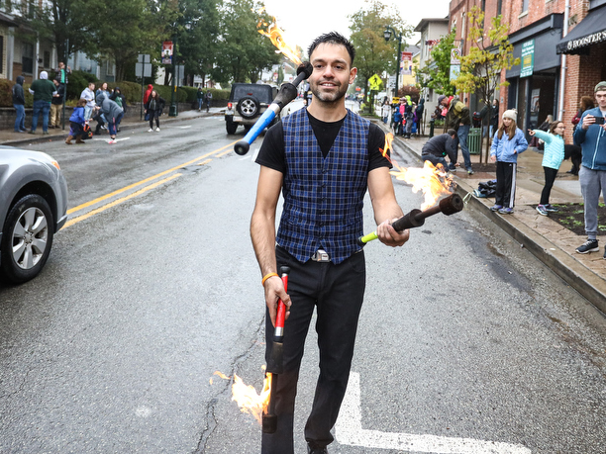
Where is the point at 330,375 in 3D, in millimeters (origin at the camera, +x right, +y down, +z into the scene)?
(129, 702, 3009)

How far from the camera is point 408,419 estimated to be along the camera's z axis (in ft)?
12.4

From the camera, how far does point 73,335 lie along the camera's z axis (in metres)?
5.00

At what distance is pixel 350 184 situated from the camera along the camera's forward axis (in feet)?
9.64

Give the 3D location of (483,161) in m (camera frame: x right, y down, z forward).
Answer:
(5.57, -2.02, 19.44)

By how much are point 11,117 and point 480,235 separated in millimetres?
20488

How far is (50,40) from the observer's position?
29108mm

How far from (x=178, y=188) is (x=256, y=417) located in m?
9.14

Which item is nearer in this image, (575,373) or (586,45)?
(575,373)

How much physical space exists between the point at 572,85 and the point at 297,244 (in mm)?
19171

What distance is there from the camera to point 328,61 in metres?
2.86

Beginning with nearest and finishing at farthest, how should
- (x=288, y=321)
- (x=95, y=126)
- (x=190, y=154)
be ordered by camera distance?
(x=288, y=321) → (x=190, y=154) → (x=95, y=126)

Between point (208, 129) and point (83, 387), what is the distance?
91.2 feet

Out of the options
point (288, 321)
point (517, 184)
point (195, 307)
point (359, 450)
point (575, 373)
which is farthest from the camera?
point (517, 184)

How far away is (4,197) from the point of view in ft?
19.2

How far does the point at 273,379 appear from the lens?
103 inches

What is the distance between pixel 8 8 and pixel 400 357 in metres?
29.1

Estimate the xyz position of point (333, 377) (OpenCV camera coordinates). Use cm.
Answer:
(14, 71, 300)

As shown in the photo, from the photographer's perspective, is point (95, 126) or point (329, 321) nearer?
point (329, 321)

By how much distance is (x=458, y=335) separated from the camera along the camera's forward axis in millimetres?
5237

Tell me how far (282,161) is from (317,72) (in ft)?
1.41

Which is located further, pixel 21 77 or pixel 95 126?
pixel 95 126

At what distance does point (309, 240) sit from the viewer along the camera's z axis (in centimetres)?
290
